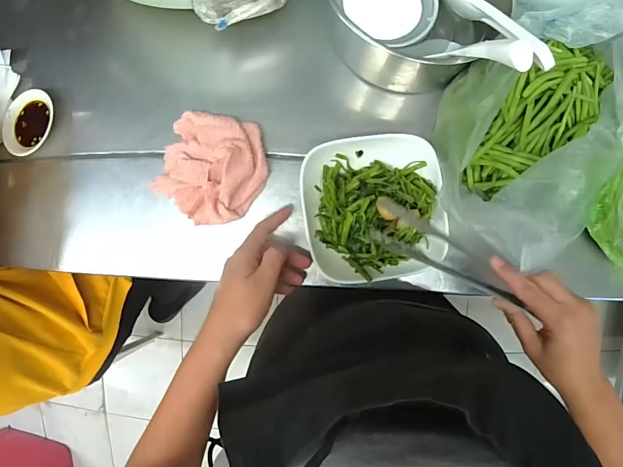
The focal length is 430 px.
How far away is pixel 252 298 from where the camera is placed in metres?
0.381

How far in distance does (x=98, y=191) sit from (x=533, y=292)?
0.489 m

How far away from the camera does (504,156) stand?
16.43 inches

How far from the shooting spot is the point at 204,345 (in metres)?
0.363

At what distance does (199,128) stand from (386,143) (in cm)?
21.0

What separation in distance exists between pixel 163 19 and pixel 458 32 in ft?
1.245

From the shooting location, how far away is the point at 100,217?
481mm

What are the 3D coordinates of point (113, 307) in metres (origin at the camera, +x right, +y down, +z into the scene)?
(-0.376, 0.134, 0.743)

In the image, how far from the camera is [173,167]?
0.474 m

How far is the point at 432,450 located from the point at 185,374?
23.8cm

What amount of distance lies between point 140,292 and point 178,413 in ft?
1.931

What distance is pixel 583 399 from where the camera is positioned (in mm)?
310

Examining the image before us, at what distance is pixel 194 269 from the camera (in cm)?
49.0

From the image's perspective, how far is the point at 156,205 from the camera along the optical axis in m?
0.481

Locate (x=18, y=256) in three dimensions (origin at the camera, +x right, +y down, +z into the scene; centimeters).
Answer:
(-39.9, 2.3, 48.6)

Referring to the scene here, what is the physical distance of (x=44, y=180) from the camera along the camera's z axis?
0.485m

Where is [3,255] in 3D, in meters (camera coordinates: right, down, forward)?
(-0.431, 0.021, 0.488)
